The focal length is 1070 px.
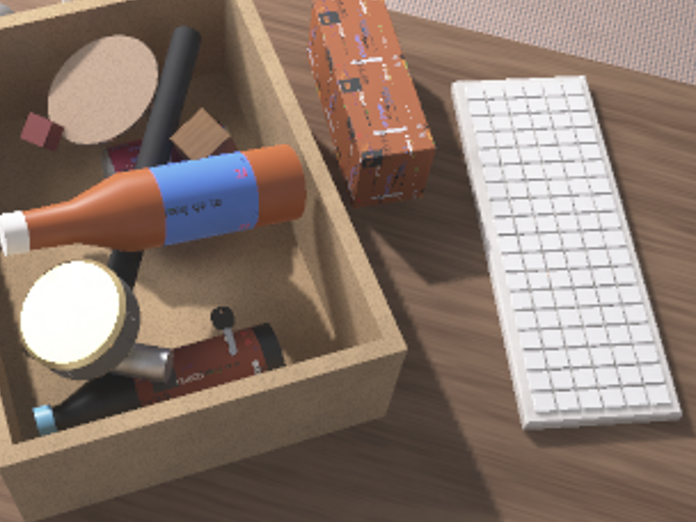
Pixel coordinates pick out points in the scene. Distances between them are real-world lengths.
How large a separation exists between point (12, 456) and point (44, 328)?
0.326 feet

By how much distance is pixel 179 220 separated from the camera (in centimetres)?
79.6

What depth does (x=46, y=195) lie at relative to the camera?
3.144 ft

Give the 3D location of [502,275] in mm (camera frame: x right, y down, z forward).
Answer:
(133, 14, 949)

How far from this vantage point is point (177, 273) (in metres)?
0.929

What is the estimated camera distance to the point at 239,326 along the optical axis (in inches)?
35.76

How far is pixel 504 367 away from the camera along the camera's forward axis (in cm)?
91.7

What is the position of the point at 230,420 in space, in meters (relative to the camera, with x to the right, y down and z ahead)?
(-0.085, 0.116, 0.773)

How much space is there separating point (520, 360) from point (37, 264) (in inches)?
16.57

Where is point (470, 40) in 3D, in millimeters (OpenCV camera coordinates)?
(120, -218, 1110)

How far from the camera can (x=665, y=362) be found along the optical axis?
920 millimetres

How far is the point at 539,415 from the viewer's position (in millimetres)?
881

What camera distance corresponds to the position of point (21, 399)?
2.792 feet

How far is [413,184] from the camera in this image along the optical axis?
978 mm
